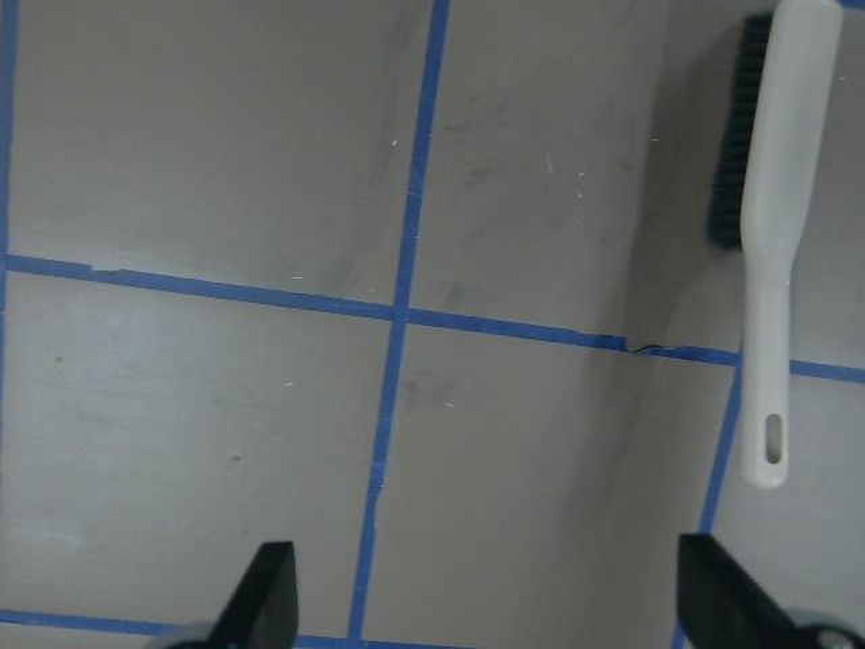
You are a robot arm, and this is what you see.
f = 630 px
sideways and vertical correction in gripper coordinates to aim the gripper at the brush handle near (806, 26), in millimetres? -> right by 189 mm / up by 202 mm
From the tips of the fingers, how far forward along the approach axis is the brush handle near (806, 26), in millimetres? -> about 204 mm
